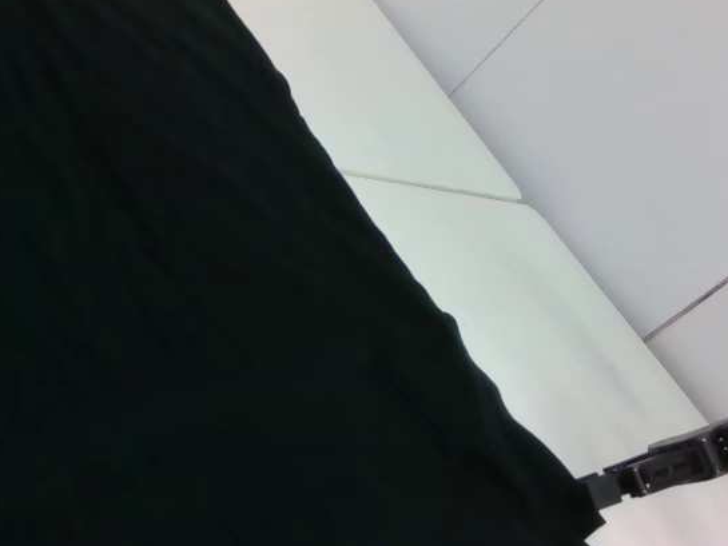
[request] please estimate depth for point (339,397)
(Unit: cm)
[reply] Point (339,397) sits about 41.6cm away.
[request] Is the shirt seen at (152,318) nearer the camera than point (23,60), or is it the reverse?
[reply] The shirt seen at (152,318), by the look of it.
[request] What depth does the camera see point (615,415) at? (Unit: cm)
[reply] I'd estimate 65.9cm.
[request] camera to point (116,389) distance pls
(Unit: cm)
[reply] The camera is 32.2cm from point (116,389).
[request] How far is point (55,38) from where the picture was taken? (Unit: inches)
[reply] Depth: 18.2in.
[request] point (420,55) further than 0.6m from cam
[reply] yes
